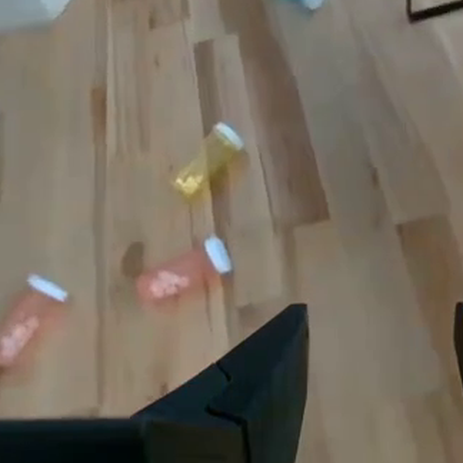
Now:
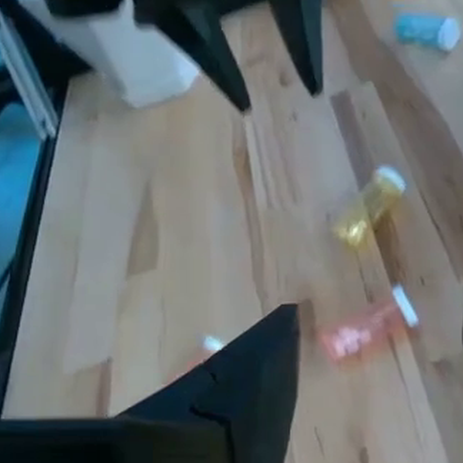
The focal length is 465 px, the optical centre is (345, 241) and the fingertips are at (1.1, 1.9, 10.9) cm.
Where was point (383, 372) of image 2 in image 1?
[194, 315]
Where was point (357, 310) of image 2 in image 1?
[181, 257]
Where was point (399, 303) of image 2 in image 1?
[209, 253]
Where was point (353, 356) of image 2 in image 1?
[170, 298]
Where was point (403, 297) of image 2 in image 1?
[215, 248]
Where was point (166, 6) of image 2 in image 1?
out of view
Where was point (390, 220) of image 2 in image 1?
[226, 174]
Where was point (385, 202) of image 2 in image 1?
[222, 156]
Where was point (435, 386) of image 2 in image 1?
[235, 328]
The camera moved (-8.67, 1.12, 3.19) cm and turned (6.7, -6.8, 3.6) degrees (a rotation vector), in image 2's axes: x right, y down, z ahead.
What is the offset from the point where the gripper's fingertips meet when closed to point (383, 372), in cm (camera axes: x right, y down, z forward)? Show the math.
Match in image 1: (194, 315)
Lens distortion: small
Corrected for the turn = (194, 315) rotated by (-6.7, 6.8, -3.6) degrees = (256, 377)
Parallax in x = 256 - 383 = -127 px
Pixels from centre = 256 - 345 = -89 px
Depth = (focal length * move right - pixels from centre * move ahead) / parallax = (465 * (-8.67) - (-89) * 3.19) / (-127) = (-4031.55 - (-283.91)) / (-127) = -3747.64 / (-127) = 29.5 cm
Right of the camera = (x - centre x) * depth / focal length = (383 - 345) * 29.5 / 465 = 2.4 cm
Down from the camera = (y - centre y) * depth / focal length = (372 - 241) * 29.5 / 465 = 8.3 cm
Offset = (right, down, depth) - fingertips = (2.4, 8.3, 29.5) - (1.1, 1.9, 10.9) = (1.3, 6.4, 18.6) cm
Is that point where the fingertips would close? no
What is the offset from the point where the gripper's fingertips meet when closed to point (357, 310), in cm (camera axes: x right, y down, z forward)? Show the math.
Match in image 1: (181, 257)
Lens distortion: small
Corrected for the turn = (181, 257) rotated by (-6.7, 6.8, -3.6) degrees = (242, 319)
Parallax in x = 242 - 357 = -115 px
Pixels from centre = 242 - 345 = -103 px
Depth = (focal length * move right - pixels from centre * move ahead) / parallax = (465 * (-8.67) - (-103) * 3.19) / (-115) = (-4031.55 - (-328.57)) / (-115) = -3702.98 / (-115) = 32.2 cm
Right of the camera = (x - centre x) * depth / focal length = (357 - 345) * 32.2 / 465 = 0.8 cm
Down from the camera = (y - centre y) * depth / focal length = (310 - 241) * 32.2 / 465 = 4.8 cm
Offset = (right, down, depth) - fingertips = (0.8, 4.8, 32.2) - (1.1, 1.9, 10.9) = (-0.3, 2.9, 21.3) cm
Is that point where the fingertips would close? no
